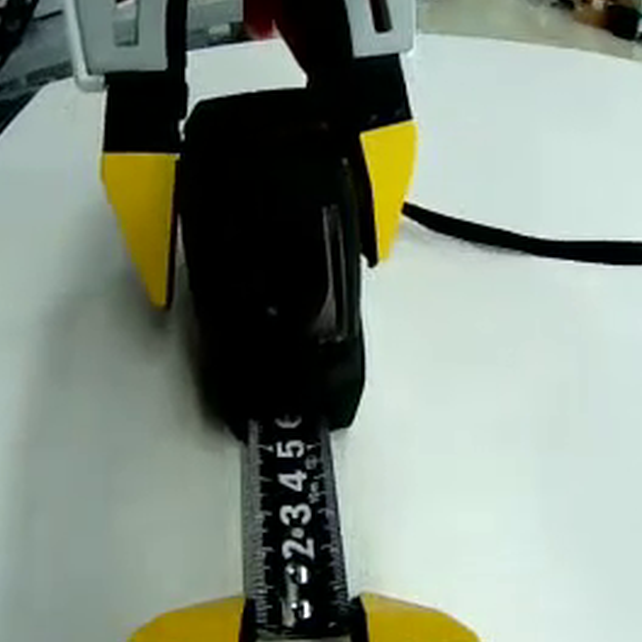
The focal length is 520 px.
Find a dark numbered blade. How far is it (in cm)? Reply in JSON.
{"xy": [293, 558], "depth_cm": 12.4}
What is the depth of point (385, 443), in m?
0.158
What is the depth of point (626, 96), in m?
0.351
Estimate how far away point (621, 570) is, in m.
0.125
